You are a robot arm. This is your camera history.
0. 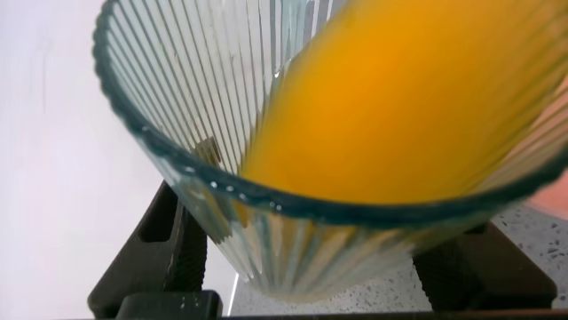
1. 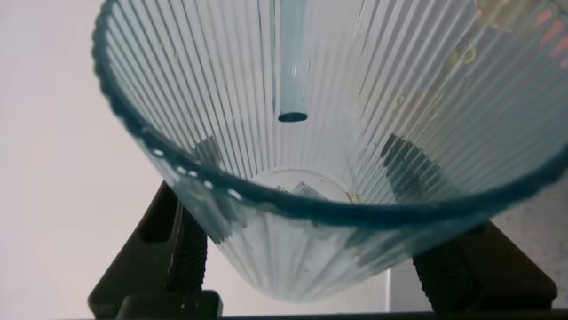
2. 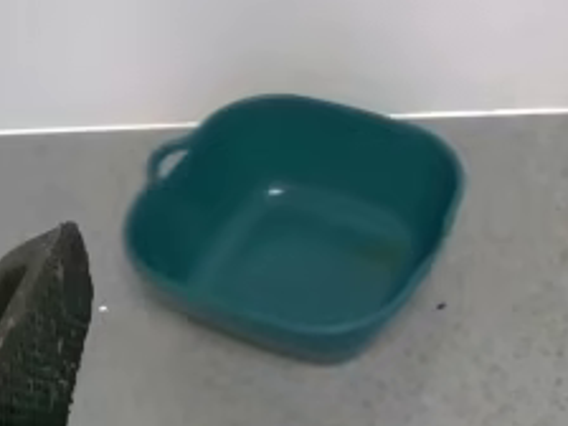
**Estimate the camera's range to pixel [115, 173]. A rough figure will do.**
Around 735 millimetres

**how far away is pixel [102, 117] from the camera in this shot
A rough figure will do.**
Around 780 millimetres

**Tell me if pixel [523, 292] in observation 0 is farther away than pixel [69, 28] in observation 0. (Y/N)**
N

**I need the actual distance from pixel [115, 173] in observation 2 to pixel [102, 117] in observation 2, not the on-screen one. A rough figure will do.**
Around 73 millimetres

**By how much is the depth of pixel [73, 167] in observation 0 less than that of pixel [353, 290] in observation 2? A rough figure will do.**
304 millimetres

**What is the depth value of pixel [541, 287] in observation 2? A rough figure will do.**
Around 603 millimetres

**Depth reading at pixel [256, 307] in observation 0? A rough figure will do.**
Around 391 millimetres

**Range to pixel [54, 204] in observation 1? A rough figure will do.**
Around 405 millimetres

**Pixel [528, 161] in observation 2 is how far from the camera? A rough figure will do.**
Around 705 millimetres

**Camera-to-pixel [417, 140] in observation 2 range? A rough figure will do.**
Around 620 millimetres

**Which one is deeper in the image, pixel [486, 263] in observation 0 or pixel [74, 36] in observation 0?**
Pixel [74, 36] in observation 0

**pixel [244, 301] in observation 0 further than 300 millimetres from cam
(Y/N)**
Y

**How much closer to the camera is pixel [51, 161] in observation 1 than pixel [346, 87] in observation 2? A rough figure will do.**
349 millimetres

